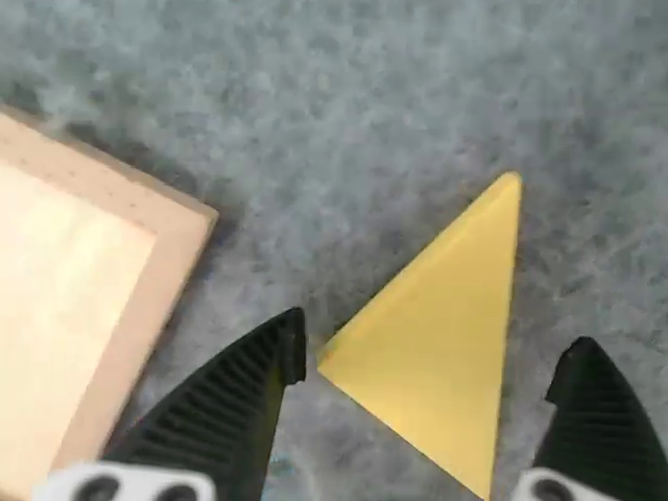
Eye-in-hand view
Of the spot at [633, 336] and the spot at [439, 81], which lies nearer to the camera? Out of the spot at [633, 336] and the spot at [439, 81], closest to the camera is the spot at [439, 81].
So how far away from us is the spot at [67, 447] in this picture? From where the picture was taken, the spot at [67, 447] is about 12.8cm away.
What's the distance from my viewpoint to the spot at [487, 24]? The spot at [487, 24] lies at roughly 11.2cm from the camera.
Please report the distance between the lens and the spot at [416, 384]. Looking through the camera, the spot at [416, 384] is about 12.3cm away.
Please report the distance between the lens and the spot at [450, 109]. From the viewpoint of this photo, the spot at [450, 109] is 11.8cm away.
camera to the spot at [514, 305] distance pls From where the picture was taken, the spot at [514, 305] is about 13.3cm away.
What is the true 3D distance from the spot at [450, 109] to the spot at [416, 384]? The distance separating the spot at [450, 109] and the spot at [416, 384] is roughly 7.1cm.
